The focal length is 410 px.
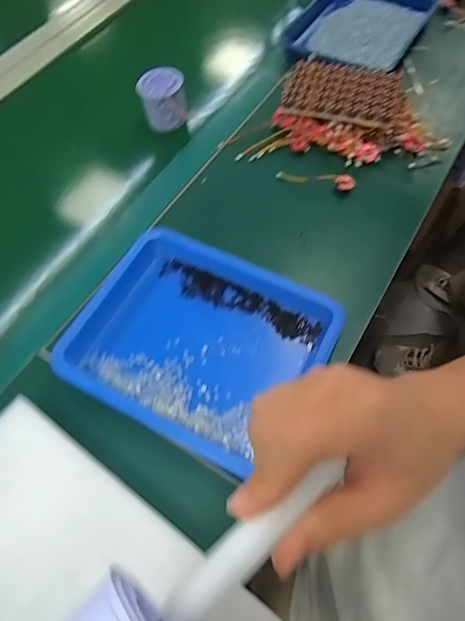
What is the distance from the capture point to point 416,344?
3.909 feet

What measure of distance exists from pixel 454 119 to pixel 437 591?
20.52 inches

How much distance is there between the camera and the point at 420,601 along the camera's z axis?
0.256m

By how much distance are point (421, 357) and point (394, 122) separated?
0.747 metres

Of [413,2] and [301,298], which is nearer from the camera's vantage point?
[301,298]

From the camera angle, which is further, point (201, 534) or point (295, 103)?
point (295, 103)

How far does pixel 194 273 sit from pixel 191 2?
1.294 metres

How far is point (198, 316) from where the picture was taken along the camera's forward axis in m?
0.391

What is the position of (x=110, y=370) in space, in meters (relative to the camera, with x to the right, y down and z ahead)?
(-0.110, 0.054, 0.367)

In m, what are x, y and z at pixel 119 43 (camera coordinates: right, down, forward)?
(-0.372, -0.877, 1.333)

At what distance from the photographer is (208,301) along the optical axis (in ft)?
1.308

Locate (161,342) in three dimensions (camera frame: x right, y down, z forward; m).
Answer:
(-0.067, 0.030, 0.381)

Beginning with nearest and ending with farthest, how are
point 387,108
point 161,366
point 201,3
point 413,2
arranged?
1. point 161,366
2. point 387,108
3. point 413,2
4. point 201,3

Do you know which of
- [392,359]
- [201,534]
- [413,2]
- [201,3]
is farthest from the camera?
[201,3]

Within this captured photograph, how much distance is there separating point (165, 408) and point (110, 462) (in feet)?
0.200

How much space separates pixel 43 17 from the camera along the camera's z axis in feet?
3.901

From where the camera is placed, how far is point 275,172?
0.491 meters

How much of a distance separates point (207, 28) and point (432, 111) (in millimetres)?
1149

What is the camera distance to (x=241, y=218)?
0.553 metres

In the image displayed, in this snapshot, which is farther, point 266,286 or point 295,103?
point 295,103

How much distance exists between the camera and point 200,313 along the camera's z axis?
1.288 ft

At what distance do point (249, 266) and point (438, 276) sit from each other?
1.015 m

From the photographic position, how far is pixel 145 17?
1.312 m
